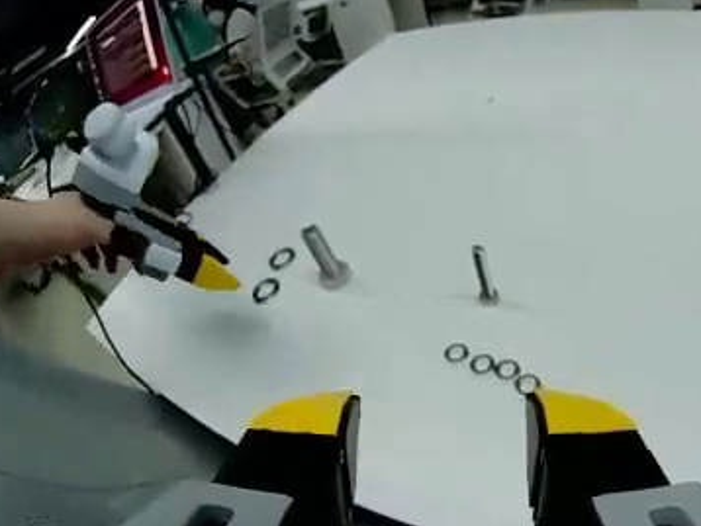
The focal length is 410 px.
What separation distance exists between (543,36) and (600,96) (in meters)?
0.383

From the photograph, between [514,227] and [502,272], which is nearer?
[502,272]

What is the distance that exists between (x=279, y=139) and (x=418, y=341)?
59.2 centimetres

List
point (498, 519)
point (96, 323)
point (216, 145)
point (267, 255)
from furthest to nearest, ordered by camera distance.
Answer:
point (216, 145) > point (96, 323) > point (267, 255) > point (498, 519)

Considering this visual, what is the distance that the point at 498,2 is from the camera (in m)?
3.462

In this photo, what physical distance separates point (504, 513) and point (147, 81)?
89.5 cm

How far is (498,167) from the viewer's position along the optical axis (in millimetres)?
458

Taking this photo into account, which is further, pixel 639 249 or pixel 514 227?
pixel 514 227

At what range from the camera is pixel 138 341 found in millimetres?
490

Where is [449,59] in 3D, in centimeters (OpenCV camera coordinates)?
(20.7, -44.6, 81.3)

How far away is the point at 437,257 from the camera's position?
0.393 metres

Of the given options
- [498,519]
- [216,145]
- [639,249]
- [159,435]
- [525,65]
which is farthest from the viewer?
[216,145]

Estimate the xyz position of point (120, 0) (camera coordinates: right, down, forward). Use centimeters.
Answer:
(-52.6, -52.3, 65.6)

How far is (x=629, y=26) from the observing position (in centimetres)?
66.6

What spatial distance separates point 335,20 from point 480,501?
12.089 ft

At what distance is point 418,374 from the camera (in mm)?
309

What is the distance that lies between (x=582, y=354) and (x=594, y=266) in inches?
3.48

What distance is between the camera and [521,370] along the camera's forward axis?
0.274 m

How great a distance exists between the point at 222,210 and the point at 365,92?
1.303 ft

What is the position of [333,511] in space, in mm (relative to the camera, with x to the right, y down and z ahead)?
(-5, 48, 71)

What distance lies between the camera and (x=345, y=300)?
400 mm

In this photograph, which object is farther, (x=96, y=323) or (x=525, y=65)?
(x=525, y=65)

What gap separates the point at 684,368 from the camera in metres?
0.211
